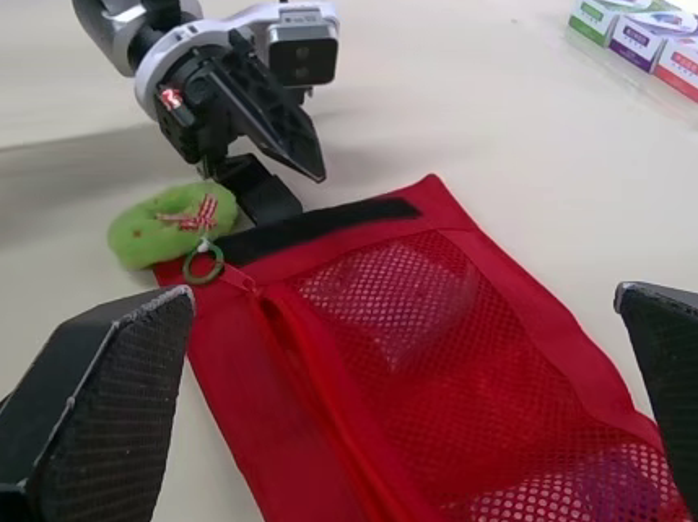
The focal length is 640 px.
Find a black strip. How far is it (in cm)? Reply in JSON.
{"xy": [243, 247], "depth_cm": 32.8}
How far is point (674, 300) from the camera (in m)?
0.088
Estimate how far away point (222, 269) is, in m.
0.318
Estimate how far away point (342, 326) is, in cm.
29.2
